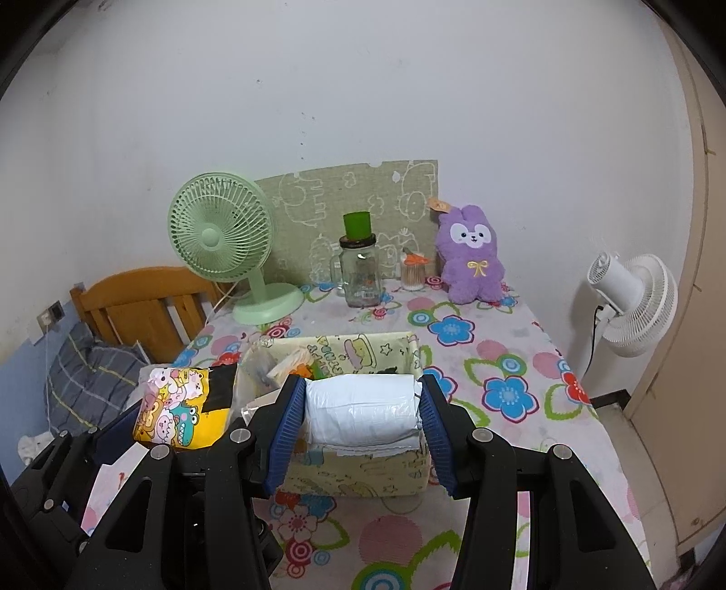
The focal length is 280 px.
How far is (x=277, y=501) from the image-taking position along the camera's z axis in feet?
0.770

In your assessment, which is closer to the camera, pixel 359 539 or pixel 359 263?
pixel 359 539

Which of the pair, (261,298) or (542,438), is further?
(261,298)

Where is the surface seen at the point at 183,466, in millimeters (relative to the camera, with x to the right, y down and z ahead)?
(-53, 46, 61)

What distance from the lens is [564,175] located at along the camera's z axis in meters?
0.504

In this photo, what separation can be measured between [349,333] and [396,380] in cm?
38.9

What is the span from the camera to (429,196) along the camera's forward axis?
581mm

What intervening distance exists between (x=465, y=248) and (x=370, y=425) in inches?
19.59

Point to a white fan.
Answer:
[635, 304]

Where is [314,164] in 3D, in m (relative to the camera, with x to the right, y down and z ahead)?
(-0.105, -0.329, 0.562)

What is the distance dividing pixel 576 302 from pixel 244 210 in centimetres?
90.0

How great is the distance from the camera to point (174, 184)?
0.577 metres

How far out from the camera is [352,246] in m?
0.505

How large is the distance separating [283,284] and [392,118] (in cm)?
46.7

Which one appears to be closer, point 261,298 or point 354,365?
point 354,365

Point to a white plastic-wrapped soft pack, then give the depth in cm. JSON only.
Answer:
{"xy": [363, 410], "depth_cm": 10.1}

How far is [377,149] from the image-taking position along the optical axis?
537 millimetres

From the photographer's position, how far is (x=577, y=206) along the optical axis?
0.536 m

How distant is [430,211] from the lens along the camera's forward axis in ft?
1.962
